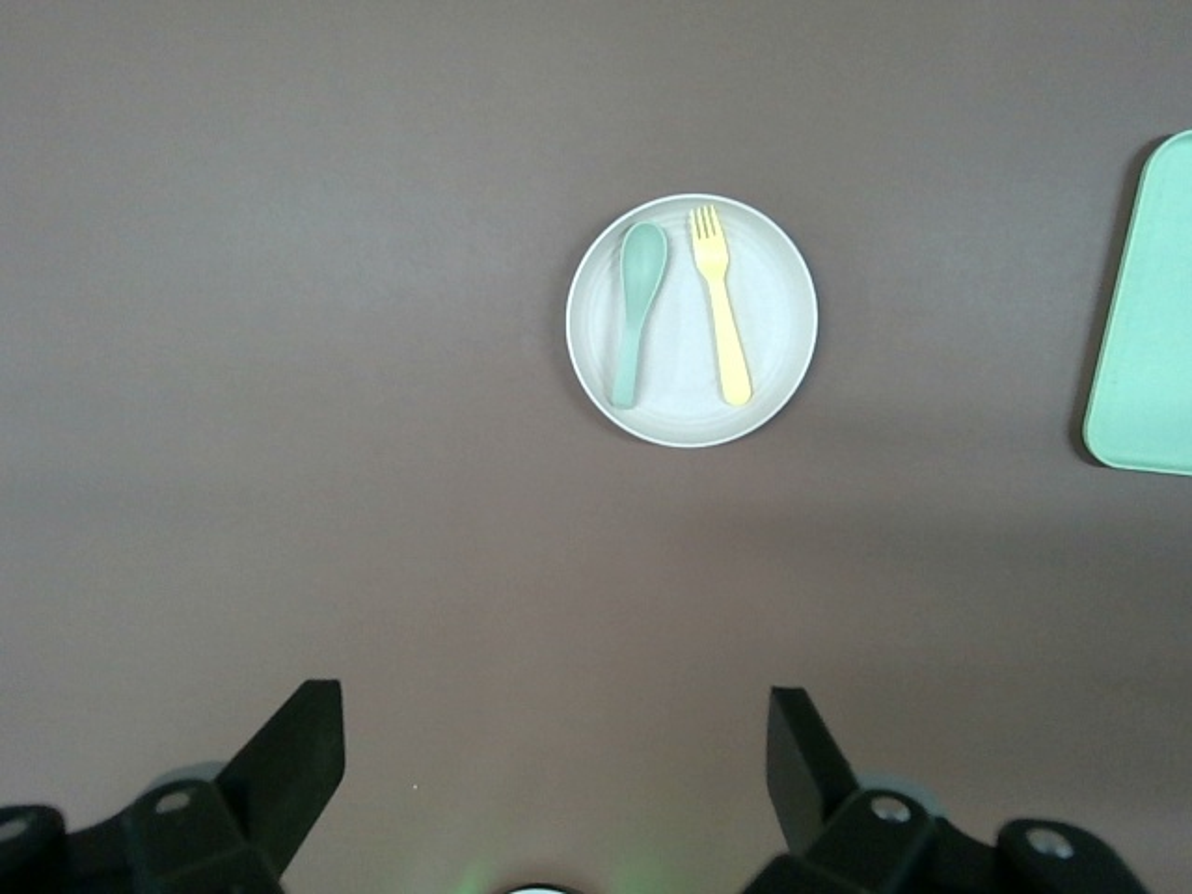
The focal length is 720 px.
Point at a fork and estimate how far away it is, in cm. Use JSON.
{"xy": [710, 246], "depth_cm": 57.8}
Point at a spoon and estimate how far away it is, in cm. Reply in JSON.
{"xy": [643, 250], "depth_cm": 57.4}
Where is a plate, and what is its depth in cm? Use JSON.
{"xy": [680, 410], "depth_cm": 60.9}
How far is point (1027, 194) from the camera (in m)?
0.570
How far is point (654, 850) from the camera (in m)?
0.686
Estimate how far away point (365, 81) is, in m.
0.573
